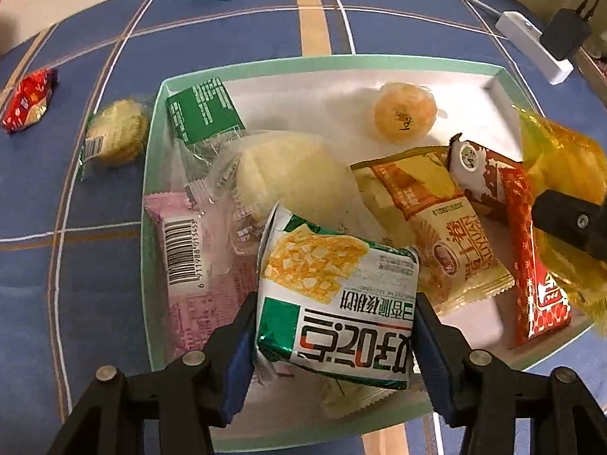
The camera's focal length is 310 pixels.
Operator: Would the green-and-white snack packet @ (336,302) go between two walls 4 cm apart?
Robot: no
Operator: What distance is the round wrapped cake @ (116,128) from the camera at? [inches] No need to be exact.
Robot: From where the picture was taken, the round wrapped cake @ (116,128) is about 7 in away.
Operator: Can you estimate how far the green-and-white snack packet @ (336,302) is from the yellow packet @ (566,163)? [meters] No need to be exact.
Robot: The green-and-white snack packet @ (336,302) lies at a distance from the yellow packet @ (566,163) of about 0.12 m.
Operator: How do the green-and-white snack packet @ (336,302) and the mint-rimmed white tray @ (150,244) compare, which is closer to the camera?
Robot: Between the green-and-white snack packet @ (336,302) and the mint-rimmed white tray @ (150,244), the one closer to the camera is the green-and-white snack packet.
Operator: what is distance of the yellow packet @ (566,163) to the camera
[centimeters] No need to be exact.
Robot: The camera is separated from the yellow packet @ (566,163) by 11 cm.
